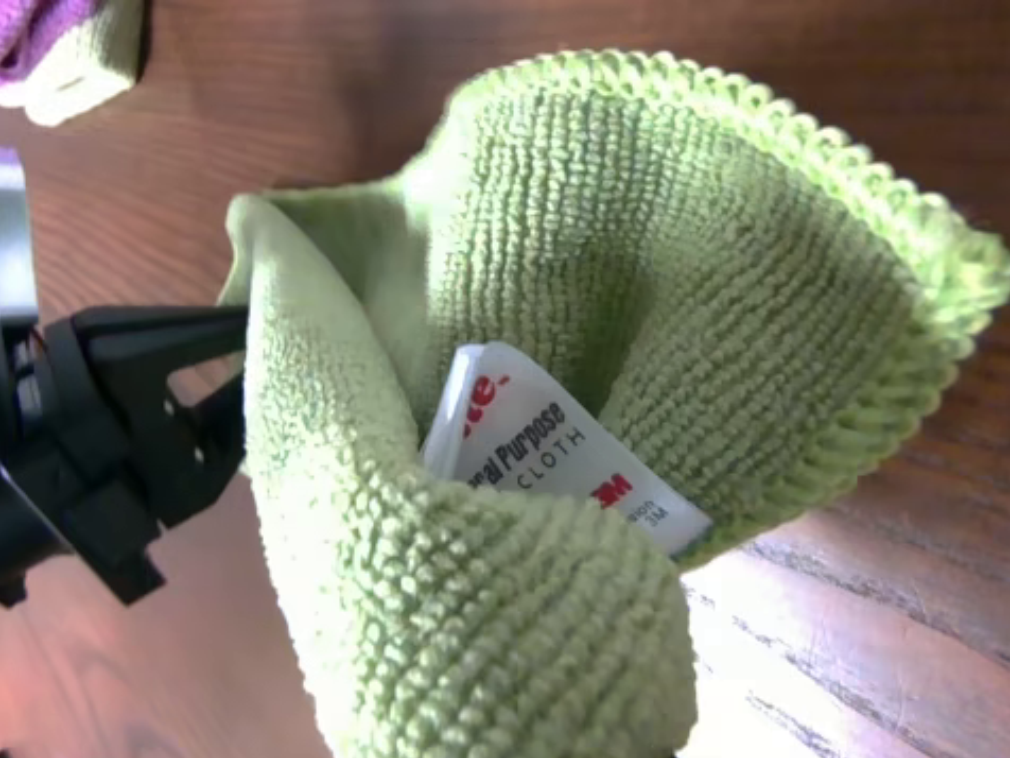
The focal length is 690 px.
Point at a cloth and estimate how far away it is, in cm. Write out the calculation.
Location: (81, 75)
Opposite edges: (60, 41), (107, 101)
Apparent span = √((107 - 60)² + (101 - 41)²) = 76 px
Physical span ≈ 4.4 cm
Depth = focal length × physical span / apparent span = 690 × 4.4 / 76 = 39.9 cm
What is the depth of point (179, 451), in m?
0.225
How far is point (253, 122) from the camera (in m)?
0.304
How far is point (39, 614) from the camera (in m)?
0.508
